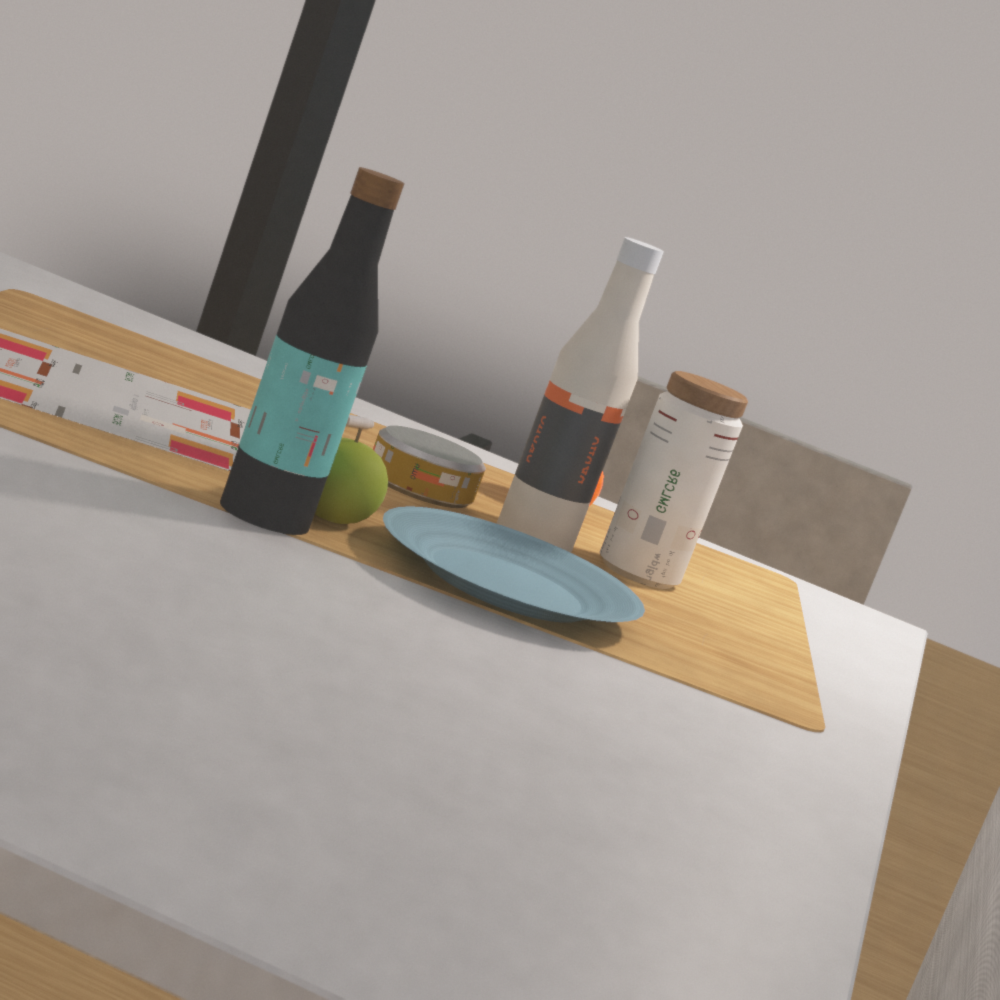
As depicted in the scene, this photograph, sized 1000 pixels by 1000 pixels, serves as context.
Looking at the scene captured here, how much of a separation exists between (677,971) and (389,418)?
96.3 centimetres

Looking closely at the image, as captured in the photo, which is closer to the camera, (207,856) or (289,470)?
(207,856)

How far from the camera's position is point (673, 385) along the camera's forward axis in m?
1.52

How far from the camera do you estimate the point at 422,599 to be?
1.30 meters

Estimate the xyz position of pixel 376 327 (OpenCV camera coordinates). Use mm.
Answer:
(-78, -108, 1316)

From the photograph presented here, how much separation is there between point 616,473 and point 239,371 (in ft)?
10.38

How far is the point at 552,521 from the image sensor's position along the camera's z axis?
5.020ft

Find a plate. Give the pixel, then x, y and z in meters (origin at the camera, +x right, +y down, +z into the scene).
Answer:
[512, 568], at (0.009, 0.047, 1.431)

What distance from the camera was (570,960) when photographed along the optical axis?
0.87 meters

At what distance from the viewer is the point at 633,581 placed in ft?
5.04

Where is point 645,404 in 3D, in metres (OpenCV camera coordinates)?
(0.336, -0.221, 4.846)

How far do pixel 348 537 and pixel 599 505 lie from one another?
433 millimetres

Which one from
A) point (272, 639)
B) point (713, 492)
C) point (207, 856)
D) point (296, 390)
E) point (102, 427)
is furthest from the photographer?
point (713, 492)

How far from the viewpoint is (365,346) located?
1310 mm

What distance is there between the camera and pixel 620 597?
141.4cm

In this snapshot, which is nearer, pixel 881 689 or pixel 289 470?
pixel 289 470

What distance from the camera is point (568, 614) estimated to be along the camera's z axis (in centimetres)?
131.1

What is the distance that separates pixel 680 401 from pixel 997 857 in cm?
42.0

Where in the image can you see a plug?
(359,422)
